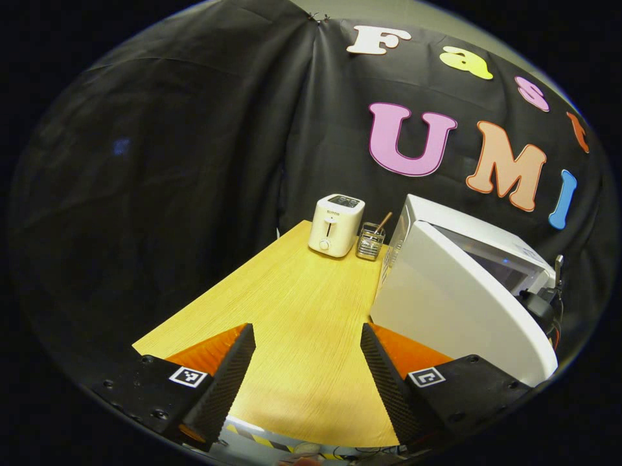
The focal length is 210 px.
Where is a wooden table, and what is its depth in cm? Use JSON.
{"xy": [297, 297], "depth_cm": 42.7}
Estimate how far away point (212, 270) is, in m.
0.658
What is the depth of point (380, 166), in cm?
69.9
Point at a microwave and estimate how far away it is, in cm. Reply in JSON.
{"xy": [478, 233], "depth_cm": 28.8}
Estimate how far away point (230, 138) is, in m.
0.519
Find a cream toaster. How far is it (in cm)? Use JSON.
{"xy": [336, 224], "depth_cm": 56.5}
